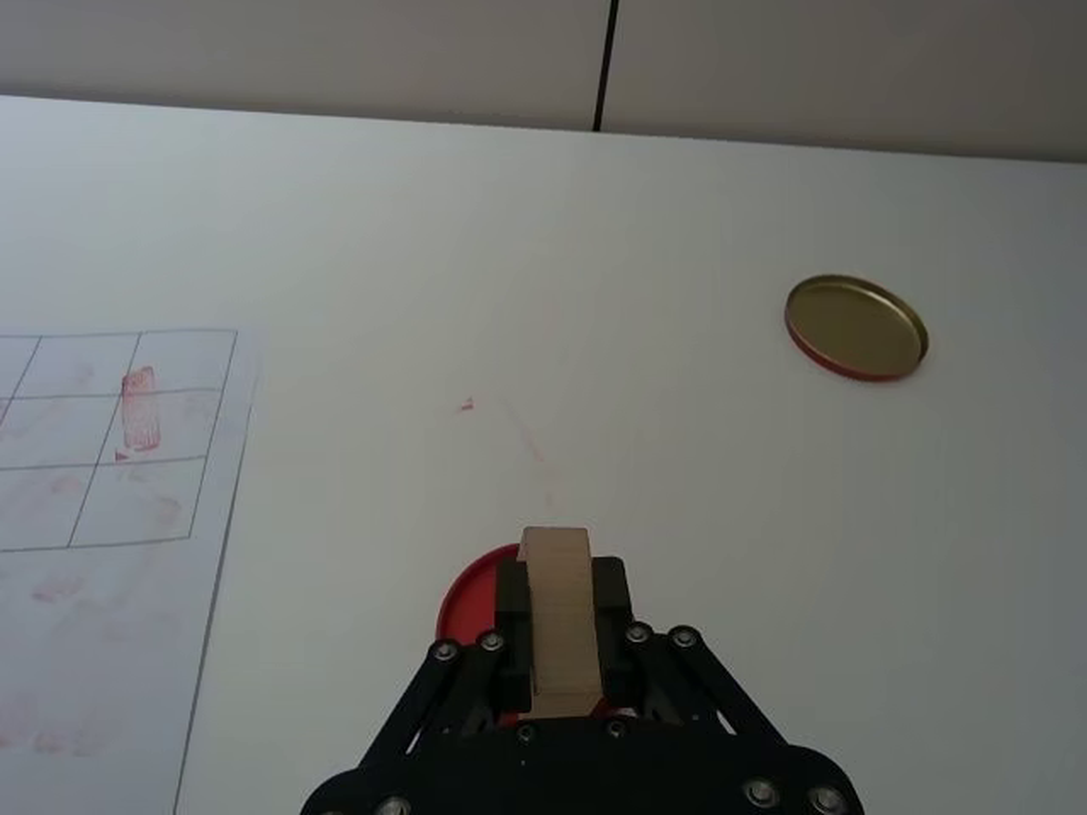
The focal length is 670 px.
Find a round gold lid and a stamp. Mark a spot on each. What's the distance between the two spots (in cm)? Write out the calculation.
Round gold lid: pixel (855, 326), depth: about 32.9 cm
Stamp: pixel (559, 632), depth: about 16.0 cm
Gap across the image: about 17.8 cm
Depth gap = 32.9 - 16.0 = 16.9 cm
Distance = sqrt(gap across the image^2 + depth gap^2) = sqrt(17.8^2 + 16.9^2) = 24.5 cm
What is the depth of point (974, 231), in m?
0.383
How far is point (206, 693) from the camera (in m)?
0.210
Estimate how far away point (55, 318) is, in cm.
29.9
